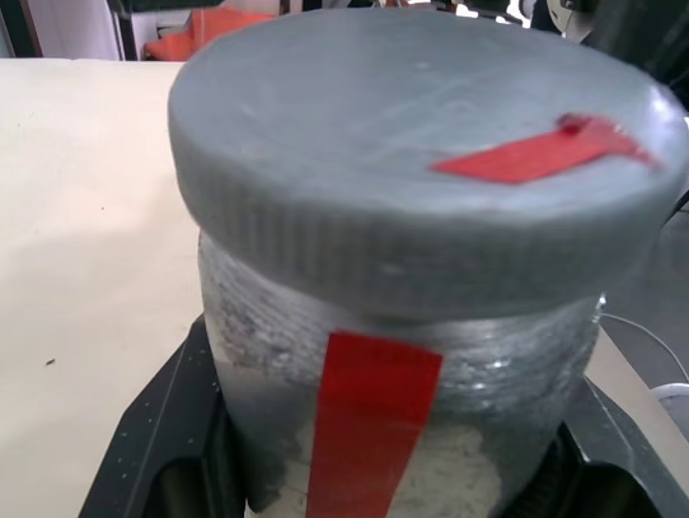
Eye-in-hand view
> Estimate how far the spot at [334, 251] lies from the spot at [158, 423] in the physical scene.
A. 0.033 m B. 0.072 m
A.
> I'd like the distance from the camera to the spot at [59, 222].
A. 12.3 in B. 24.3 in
A.
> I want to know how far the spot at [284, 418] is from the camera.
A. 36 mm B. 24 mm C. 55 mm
C.
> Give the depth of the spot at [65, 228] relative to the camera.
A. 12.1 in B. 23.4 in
A.
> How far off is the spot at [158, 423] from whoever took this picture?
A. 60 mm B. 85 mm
A.
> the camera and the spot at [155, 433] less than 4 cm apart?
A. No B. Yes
A.
